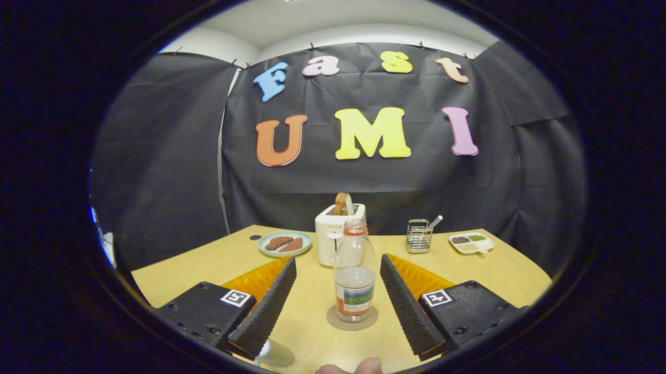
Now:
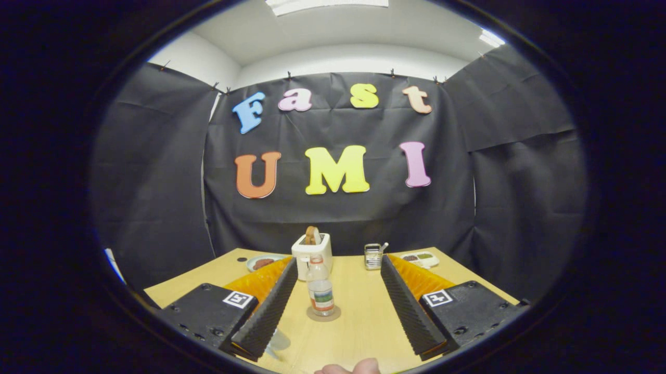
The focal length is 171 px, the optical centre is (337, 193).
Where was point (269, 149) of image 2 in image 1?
[293, 113]
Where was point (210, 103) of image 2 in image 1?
[229, 78]
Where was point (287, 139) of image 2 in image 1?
[314, 103]
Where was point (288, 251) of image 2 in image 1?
[311, 226]
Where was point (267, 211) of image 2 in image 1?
[290, 180]
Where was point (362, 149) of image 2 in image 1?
[400, 111]
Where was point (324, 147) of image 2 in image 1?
[356, 108]
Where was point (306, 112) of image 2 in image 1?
[334, 76]
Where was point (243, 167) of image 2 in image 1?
[264, 133]
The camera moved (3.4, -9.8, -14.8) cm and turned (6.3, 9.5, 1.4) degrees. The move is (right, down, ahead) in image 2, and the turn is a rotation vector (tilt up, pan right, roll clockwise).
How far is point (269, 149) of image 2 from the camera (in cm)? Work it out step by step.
Match in image 1: (293, 113)
Lens distortion: too large to triangulate
Estimated depth ≈ 100.2 cm
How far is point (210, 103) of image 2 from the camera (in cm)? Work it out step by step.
Match in image 1: (229, 78)
Lens distortion: too large to triangulate
Estimated depth ≈ 97.6 cm
